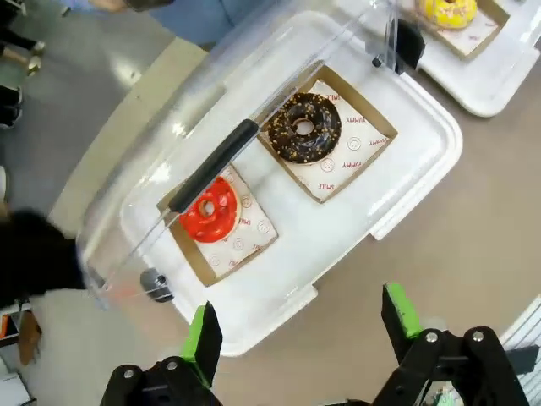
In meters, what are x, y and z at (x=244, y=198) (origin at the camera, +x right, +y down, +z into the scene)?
(-0.032, -0.012, 0.398)

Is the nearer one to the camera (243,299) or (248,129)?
(248,129)

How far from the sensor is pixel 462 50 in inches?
12.90

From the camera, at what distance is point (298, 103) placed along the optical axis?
36.9cm

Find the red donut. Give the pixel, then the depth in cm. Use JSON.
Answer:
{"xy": [210, 209], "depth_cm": 41.2}

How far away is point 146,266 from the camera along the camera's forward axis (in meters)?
0.44

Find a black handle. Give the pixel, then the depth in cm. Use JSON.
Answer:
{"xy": [212, 165], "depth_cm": 21.9}

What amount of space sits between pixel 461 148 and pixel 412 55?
0.13 m

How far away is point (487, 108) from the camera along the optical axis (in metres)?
0.31

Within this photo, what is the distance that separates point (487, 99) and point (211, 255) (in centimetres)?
44.3

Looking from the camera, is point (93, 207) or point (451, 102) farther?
point (451, 102)

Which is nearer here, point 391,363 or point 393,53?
point 393,53

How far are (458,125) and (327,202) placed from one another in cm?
19.9

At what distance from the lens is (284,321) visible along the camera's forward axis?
377 millimetres

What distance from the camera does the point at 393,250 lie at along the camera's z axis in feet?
1.22

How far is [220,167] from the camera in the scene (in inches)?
8.75

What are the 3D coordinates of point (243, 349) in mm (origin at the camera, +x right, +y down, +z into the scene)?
(-37, 201, 399)

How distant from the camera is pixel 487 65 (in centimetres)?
32.3

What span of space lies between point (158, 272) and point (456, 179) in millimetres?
439
